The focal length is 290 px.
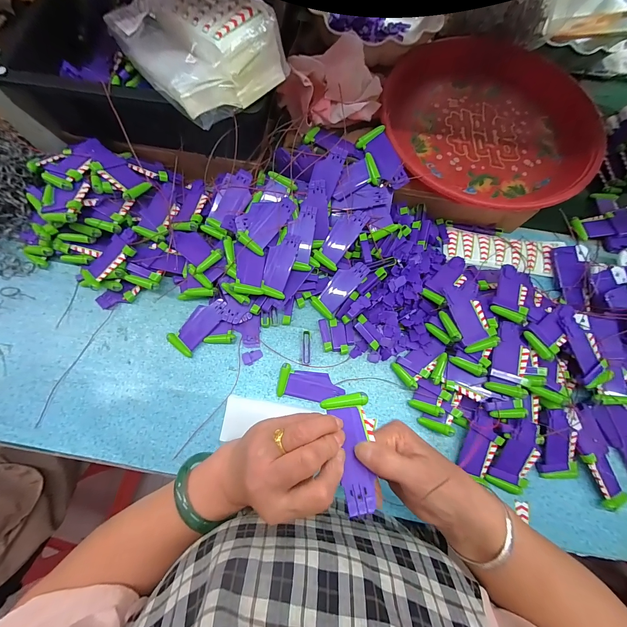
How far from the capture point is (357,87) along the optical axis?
0.387m

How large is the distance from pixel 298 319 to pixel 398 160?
0.835 feet

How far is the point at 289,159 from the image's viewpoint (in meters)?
0.385

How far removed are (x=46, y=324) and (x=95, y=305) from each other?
6.8 centimetres

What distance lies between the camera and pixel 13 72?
1.082ft

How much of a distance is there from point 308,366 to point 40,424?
1.141 ft

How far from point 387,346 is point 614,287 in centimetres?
32.5

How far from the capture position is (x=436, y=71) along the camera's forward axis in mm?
467

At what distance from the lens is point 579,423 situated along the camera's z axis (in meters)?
0.357

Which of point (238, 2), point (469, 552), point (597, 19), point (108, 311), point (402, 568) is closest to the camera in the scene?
point (402, 568)

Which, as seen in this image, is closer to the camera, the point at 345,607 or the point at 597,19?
the point at 345,607

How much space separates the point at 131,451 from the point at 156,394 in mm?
71

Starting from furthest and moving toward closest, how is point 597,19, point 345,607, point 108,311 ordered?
point 597,19
point 108,311
point 345,607

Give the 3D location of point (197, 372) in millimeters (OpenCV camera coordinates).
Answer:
(-157, 79, 386)

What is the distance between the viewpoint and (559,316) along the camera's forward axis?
14.48 inches

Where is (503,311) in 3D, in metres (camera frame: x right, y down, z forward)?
(0.241, -0.002, 0.363)

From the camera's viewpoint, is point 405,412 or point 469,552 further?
point 405,412

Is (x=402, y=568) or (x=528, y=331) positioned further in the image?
(x=528, y=331)

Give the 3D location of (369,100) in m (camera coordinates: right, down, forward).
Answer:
(0.076, -0.290, 0.387)

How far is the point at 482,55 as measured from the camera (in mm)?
464

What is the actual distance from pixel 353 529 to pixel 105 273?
0.416 m

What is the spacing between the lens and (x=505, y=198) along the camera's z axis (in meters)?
0.396

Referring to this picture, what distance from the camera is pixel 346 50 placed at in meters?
0.371
